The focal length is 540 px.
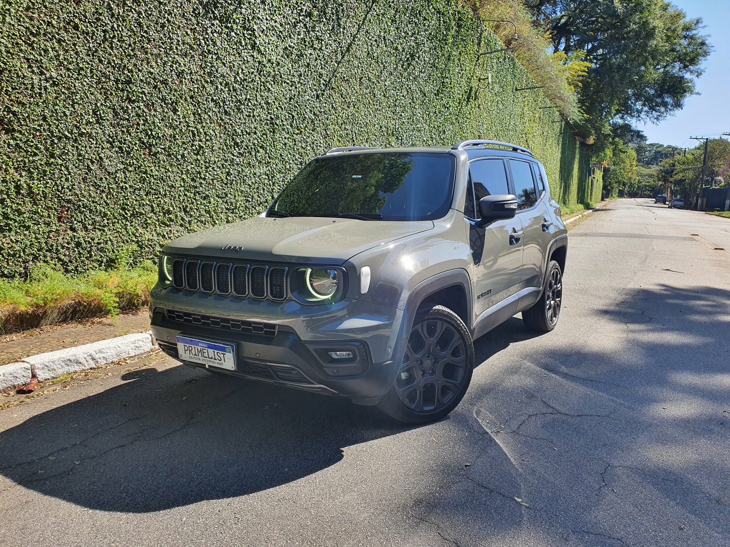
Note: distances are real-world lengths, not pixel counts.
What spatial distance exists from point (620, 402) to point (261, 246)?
289cm

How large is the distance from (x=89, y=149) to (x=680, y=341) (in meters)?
6.61

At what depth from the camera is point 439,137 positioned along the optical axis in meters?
13.0

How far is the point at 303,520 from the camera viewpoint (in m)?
2.58

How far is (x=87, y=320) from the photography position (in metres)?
5.41

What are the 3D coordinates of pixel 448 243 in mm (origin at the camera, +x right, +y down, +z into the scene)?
(579, -209, 3732)

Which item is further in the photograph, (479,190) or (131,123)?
(131,123)

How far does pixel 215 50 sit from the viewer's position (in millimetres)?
6980

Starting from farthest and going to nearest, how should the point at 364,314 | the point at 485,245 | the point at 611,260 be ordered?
the point at 611,260 → the point at 485,245 → the point at 364,314

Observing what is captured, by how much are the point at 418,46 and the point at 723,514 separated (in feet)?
35.7

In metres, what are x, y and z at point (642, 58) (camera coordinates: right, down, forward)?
(16.78, -13.04, 32.69)

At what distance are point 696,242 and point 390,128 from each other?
11.3 metres

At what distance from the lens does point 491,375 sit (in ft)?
15.2

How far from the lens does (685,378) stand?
459 cm

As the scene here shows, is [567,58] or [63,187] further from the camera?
[567,58]

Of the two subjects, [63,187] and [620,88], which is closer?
[63,187]

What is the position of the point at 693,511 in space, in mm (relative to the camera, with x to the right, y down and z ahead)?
(1618, 1176, 2666)

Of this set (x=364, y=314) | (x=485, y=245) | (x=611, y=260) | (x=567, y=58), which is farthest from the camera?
(x=567, y=58)

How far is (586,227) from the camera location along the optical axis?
22938 millimetres

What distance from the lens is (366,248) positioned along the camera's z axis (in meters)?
3.13

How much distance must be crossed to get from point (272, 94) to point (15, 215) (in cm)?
393

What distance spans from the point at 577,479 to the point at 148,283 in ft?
15.8

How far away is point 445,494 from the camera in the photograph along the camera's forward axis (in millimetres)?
2812
